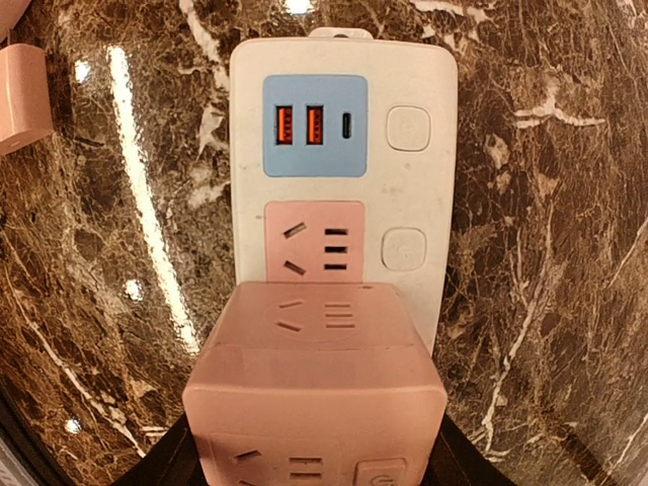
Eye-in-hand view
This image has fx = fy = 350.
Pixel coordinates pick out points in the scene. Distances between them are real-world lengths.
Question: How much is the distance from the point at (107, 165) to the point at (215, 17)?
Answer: 80 mm

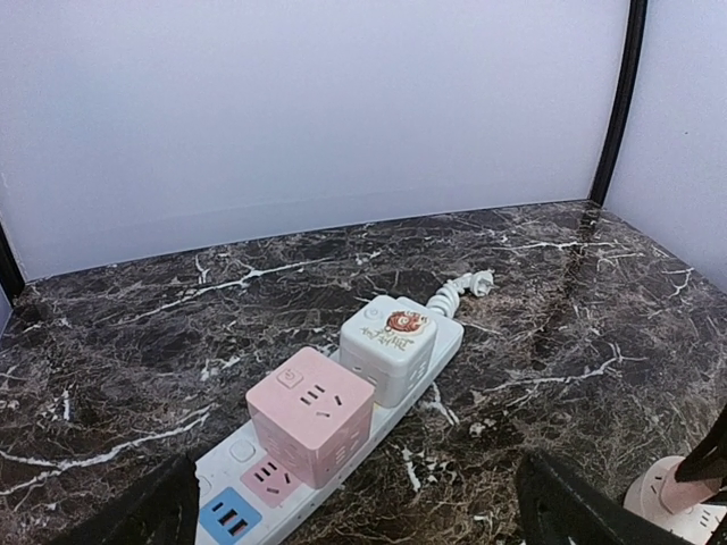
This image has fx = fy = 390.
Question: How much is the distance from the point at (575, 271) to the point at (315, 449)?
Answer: 484 mm

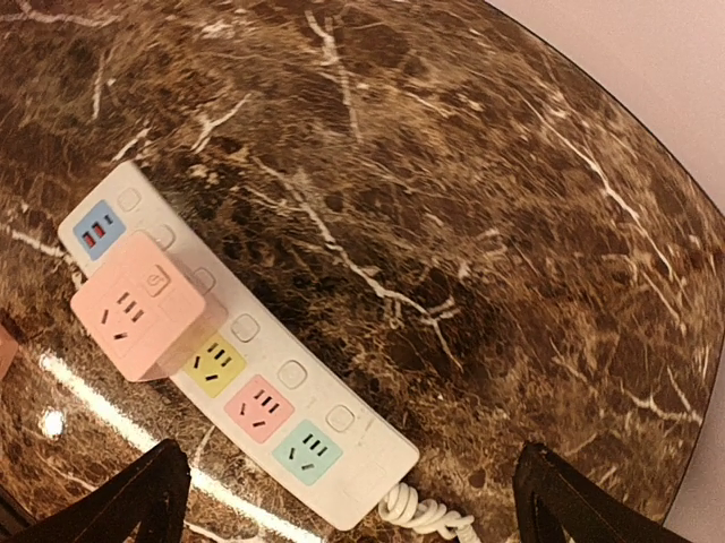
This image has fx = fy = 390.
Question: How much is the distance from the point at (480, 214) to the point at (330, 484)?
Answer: 239 mm

